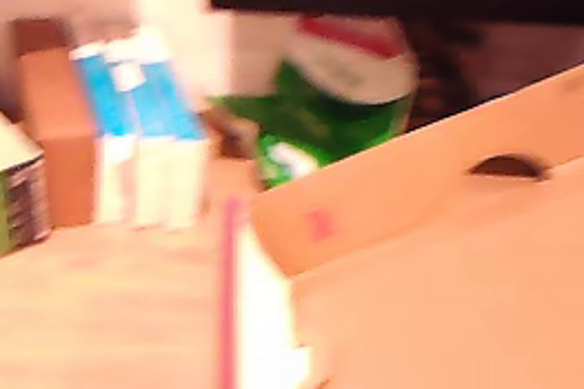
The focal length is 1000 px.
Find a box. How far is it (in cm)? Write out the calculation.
Position in the image: (58, 121)
Edges: (28, 129), (90, 111)
Size in pixels = √((90 - 28)² + (129 - 111)²) = 65 px
Actual size ≈ 3.3 cm
Distance from the camera = focal length × actual size / size in pixels = 1000 × 3.3 / 65 = 50.8 cm
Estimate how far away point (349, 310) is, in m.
0.41
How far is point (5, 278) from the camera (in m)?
0.48
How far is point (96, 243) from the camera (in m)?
0.51
